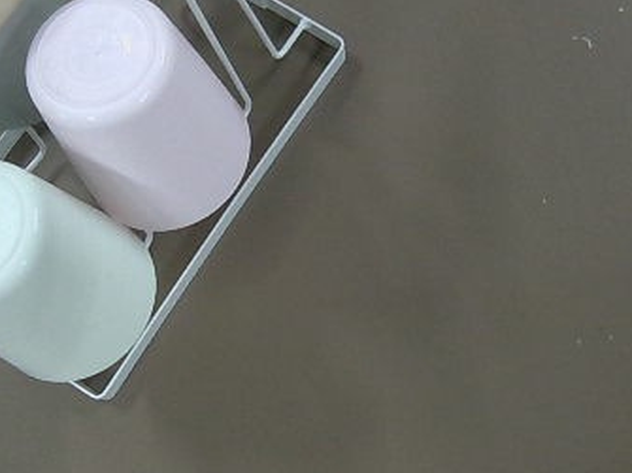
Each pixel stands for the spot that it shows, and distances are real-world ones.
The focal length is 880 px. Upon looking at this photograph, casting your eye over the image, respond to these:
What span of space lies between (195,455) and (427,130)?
205mm

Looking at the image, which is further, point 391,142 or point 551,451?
point 391,142

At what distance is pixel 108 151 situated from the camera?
32.1 cm

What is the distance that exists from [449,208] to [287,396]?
127 mm

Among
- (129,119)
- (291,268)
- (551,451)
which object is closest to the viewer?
(129,119)

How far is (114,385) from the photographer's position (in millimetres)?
440

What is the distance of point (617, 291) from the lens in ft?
1.427

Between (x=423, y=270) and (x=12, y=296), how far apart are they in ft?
0.706

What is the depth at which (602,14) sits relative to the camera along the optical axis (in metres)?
0.472

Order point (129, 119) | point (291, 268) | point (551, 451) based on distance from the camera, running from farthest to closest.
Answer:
point (291, 268) > point (551, 451) > point (129, 119)

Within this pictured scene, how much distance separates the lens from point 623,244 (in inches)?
17.35

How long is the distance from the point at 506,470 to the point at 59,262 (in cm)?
23.6

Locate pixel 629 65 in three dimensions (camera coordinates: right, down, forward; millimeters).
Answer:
(164, -90, 464)

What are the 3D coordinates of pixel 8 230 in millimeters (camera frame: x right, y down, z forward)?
(-104, -2, 298)

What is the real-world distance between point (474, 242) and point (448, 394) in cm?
7.9

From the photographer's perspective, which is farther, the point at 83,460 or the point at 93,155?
the point at 83,460

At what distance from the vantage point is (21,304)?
0.305m

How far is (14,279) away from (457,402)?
22.6cm

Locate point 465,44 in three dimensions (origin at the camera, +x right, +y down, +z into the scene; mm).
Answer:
(80, -103, 474)

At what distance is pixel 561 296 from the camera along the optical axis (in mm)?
436

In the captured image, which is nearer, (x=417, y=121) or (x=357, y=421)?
(x=357, y=421)

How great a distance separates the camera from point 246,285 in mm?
451

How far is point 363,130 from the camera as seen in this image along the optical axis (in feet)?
1.530
